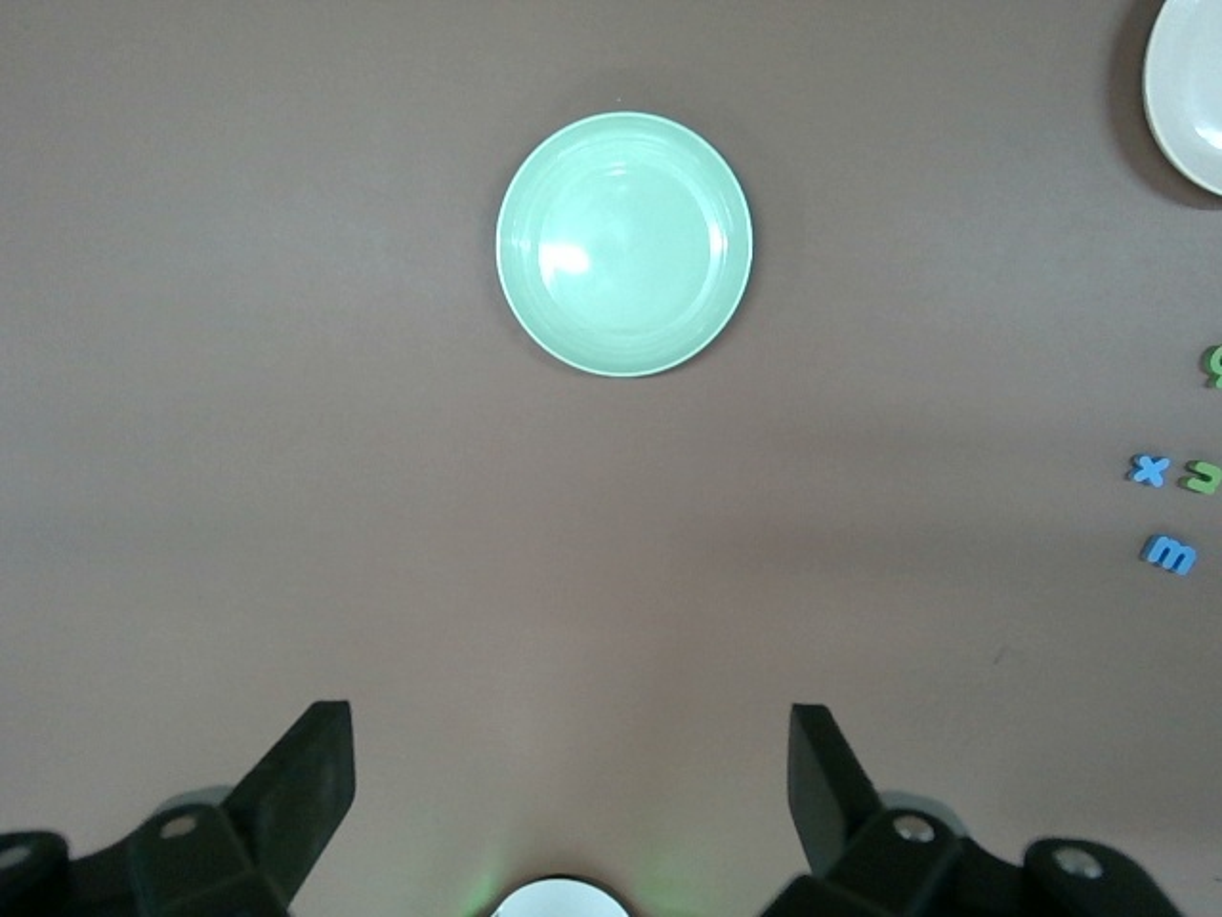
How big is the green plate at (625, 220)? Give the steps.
Actual size: about 19.9 cm
Opposite edges: (624, 113), (624, 375)
Size in pixels = 375 - 113 = 262 px
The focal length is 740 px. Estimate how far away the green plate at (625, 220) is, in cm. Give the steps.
Distance from the camera = focal length * actual size / size in pixels = 740 * 19.9 / 262 = 56.2 cm
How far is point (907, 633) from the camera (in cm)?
65.1
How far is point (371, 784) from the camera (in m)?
0.701
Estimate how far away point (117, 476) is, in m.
0.655
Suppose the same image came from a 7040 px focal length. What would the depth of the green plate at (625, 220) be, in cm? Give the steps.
Distance from the camera = focal length * actual size / size in pixels = 7040 * 19.9 / 262 = 534.7 cm
